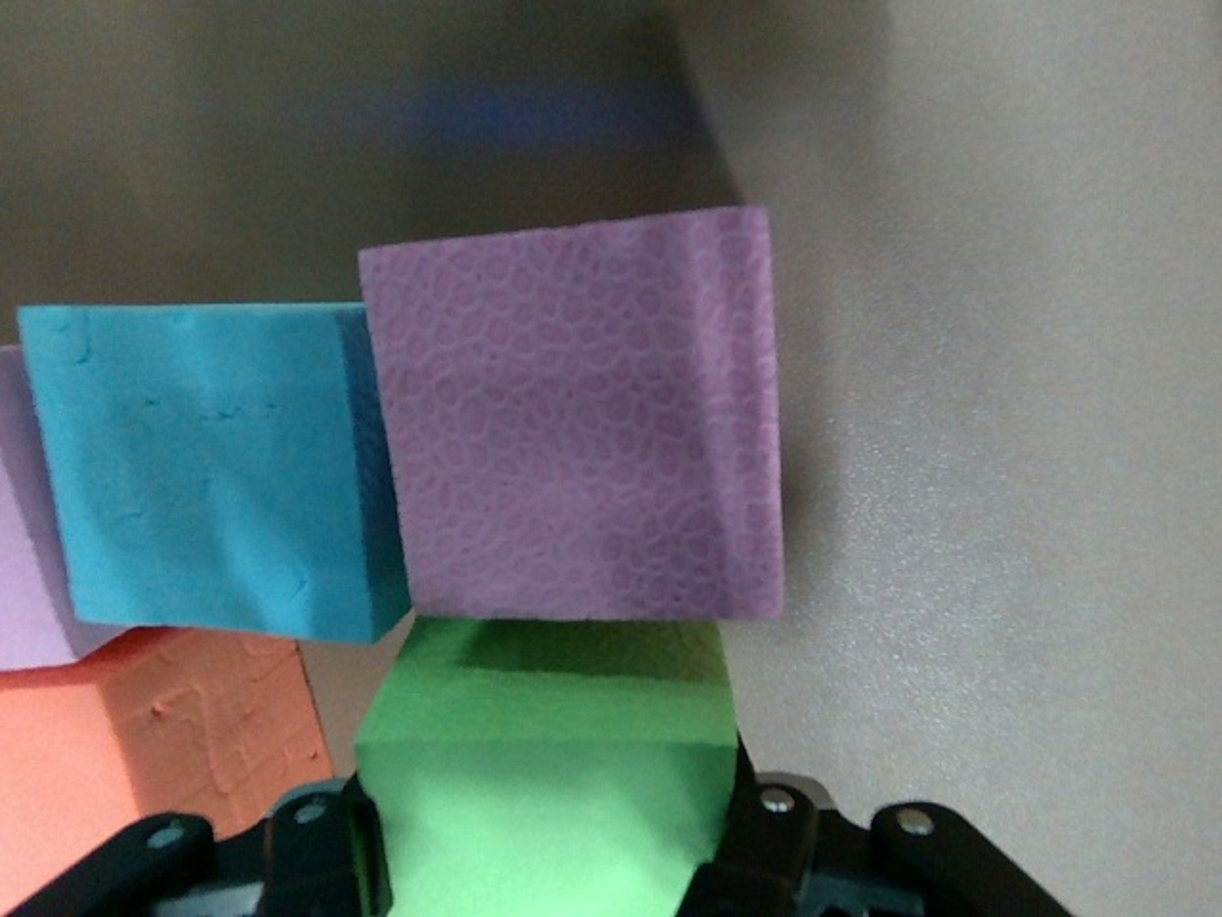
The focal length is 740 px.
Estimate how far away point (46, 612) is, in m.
0.135
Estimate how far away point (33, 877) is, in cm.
15.3
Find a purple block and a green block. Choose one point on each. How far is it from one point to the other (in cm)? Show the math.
Purple block: pixel (41, 631), depth ≈ 13.6 cm
Green block: pixel (545, 763), depth ≈ 11.0 cm
Difference across the image ≈ 9.7 cm
Depth difference = 13.6 - 11.0 = 2.6 cm
Distance = sqrt(difference across the image^2 + depth difference^2) = sqrt(9.7^2 + 2.6^2) = 10.0 cm
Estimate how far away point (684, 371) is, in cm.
10.4
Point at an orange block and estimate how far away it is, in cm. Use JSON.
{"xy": [184, 721], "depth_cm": 15.9}
